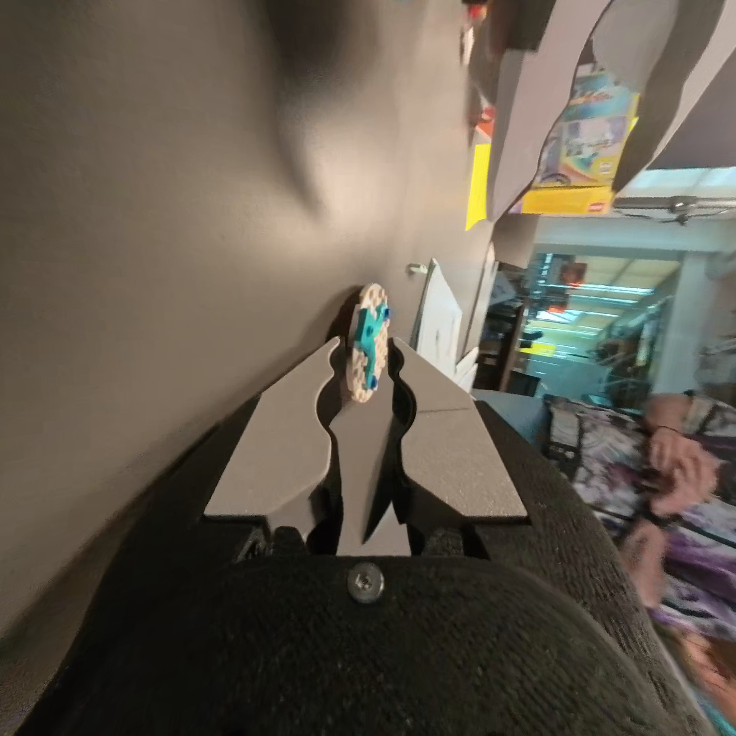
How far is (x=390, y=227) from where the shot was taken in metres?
0.176

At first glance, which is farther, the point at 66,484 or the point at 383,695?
the point at 66,484

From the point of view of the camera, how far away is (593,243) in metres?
4.461

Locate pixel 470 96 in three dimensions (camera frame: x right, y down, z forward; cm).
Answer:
(8.4, -22.3, 25.3)

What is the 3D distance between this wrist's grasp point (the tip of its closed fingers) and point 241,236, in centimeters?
7.6

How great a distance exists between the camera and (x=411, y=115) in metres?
0.170

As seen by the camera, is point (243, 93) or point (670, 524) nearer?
point (243, 93)

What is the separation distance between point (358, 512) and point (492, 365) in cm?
314.2

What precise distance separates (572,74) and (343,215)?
3.62 inches

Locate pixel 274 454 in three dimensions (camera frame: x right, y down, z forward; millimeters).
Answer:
(-23, 22, 77)

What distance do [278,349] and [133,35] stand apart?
0.268 feet

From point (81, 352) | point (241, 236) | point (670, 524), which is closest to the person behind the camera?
point (81, 352)

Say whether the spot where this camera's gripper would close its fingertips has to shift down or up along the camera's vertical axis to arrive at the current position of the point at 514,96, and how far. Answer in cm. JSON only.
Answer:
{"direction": "up", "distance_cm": 8.2}

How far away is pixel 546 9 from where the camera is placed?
92 millimetres

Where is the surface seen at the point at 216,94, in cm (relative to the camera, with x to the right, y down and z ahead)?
(-3.8, -6.8, 7.6)

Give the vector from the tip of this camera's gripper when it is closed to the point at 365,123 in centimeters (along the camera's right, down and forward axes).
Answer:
(-0.1, -9.3, -1.9)

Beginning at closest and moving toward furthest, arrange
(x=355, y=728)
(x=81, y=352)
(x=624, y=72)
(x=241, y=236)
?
(x=355, y=728) → (x=81, y=352) → (x=241, y=236) → (x=624, y=72)

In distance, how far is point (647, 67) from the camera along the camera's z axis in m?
0.134

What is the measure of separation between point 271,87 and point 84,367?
0.297ft

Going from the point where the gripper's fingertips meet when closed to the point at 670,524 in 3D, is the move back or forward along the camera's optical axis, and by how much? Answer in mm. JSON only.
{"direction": "forward", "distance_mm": 627}

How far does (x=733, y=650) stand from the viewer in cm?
264.2

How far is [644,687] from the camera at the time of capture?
4.2 centimetres

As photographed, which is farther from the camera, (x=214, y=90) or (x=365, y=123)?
(x=365, y=123)

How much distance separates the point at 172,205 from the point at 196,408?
2.13 inches

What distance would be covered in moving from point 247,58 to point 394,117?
3.78 inches

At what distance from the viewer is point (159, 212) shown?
7.1 centimetres

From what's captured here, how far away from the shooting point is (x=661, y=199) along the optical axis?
0.637 metres
